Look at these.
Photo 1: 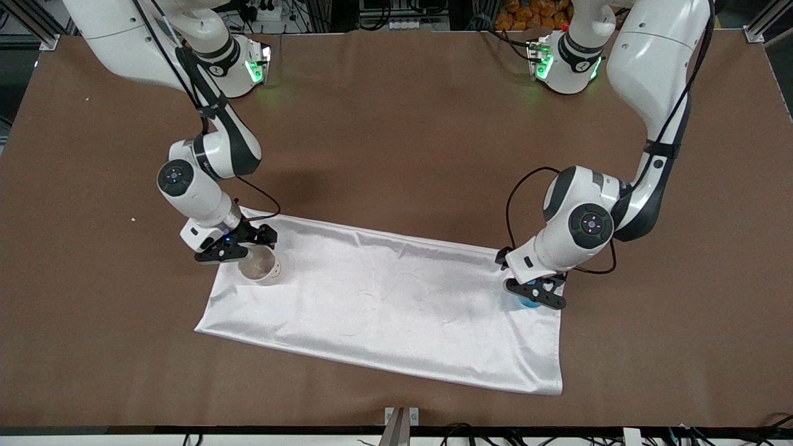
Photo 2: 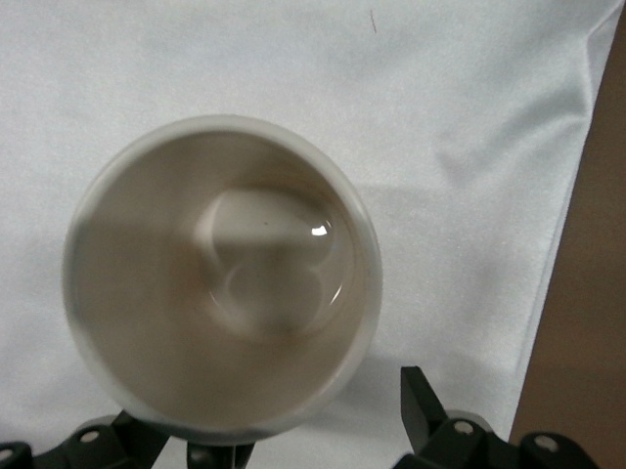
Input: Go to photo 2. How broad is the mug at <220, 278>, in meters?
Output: 0.101 meters
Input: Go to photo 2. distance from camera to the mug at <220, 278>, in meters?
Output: 0.186 meters
